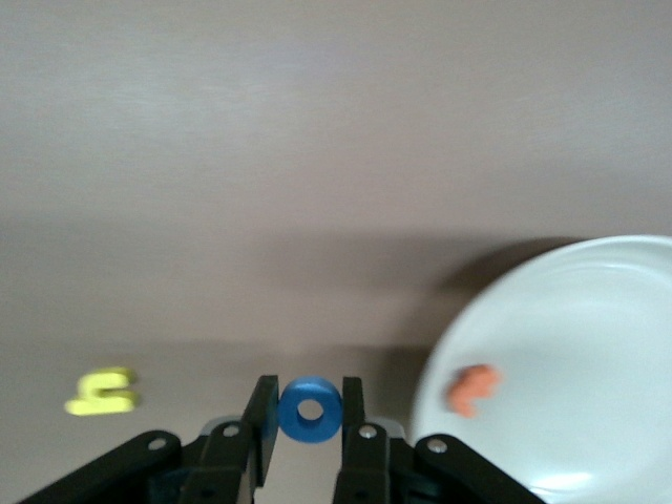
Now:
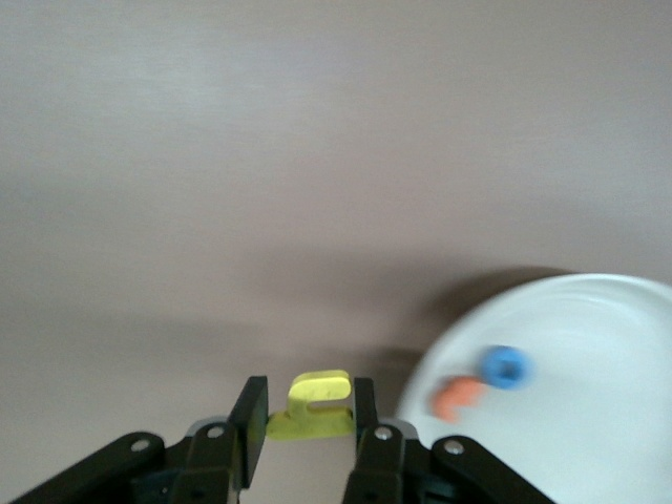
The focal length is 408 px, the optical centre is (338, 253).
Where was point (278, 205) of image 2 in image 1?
[258, 203]
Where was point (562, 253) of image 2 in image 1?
[571, 220]
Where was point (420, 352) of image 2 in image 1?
[433, 342]
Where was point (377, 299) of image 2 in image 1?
[376, 292]
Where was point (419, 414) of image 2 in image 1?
[433, 410]
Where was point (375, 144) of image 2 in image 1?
[354, 124]
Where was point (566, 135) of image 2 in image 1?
[562, 90]
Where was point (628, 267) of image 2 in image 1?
[646, 226]
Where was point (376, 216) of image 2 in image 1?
[364, 203]
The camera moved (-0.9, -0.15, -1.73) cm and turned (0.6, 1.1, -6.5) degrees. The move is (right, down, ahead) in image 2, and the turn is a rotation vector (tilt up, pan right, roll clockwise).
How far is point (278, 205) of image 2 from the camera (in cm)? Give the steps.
Same point in image 1: (258, 203)
Lens distortion: small
With the camera's turn undone = (258, 203) rotated by (-0.6, -1.1, 6.5) degrees = (256, 198)
Shift in x = 256 - 278 = -22 px
Pixels from centre = 256 - 338 = -82 px
Depth = (focal length * move right - pixels from centre * move ahead) / shift = (408 * (-0.9) - (-82) * (-1.73)) / (-22) = (-367.2 - 141.86) / (-22) = -509.06 / (-22) = 23.1 cm
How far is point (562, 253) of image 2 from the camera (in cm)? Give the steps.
Same point in image 1: (571, 220)
Lens distortion: small
With the camera's turn undone = (571, 220) rotated by (-0.6, -1.1, 6.5) degrees = (563, 250)
Shift in y = 250 - 253 = -3 px, too small to triangulate
Estimated depth ≈ 23.1 cm
